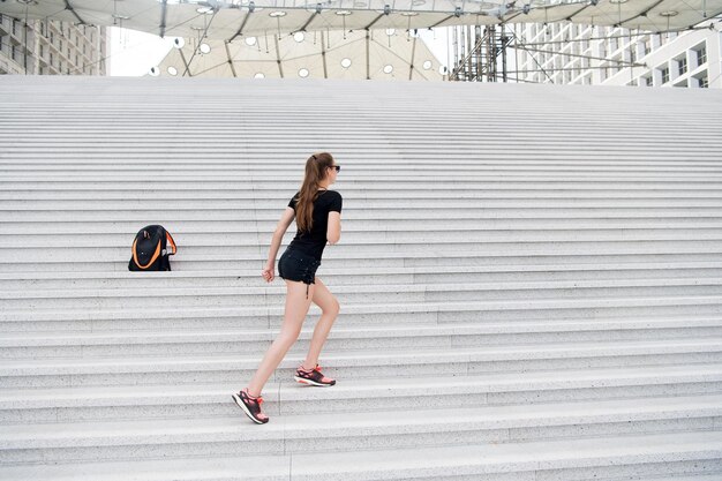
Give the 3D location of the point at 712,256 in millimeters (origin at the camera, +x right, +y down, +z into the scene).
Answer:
(3423, 157, 5508)

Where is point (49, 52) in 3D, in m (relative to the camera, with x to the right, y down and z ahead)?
(-28.23, -17.01, 51.12)

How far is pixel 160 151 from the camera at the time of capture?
784 cm

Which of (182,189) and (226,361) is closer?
(226,361)

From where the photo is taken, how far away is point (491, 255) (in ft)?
17.3

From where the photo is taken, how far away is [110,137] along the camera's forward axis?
842 centimetres

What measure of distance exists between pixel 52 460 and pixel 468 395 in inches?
96.1

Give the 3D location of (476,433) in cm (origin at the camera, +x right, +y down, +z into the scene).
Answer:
(68, 113, 332)

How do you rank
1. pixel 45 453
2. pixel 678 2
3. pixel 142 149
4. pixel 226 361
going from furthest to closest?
pixel 678 2 > pixel 142 149 > pixel 226 361 > pixel 45 453

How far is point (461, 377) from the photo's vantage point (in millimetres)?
3812

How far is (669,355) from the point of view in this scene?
405 cm

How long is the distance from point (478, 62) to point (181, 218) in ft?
86.6

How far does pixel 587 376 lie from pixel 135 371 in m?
2.98

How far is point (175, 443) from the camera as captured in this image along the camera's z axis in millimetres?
3152

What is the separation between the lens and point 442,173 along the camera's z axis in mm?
7367

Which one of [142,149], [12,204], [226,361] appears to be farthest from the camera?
[142,149]

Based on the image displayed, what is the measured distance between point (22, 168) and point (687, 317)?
7369mm

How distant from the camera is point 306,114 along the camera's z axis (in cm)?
1029

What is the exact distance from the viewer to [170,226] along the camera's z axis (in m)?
5.75

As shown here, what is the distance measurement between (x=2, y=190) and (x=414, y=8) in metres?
20.5

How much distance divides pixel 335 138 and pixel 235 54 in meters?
30.2

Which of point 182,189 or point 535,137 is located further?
point 535,137

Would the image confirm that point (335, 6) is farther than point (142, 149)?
Yes
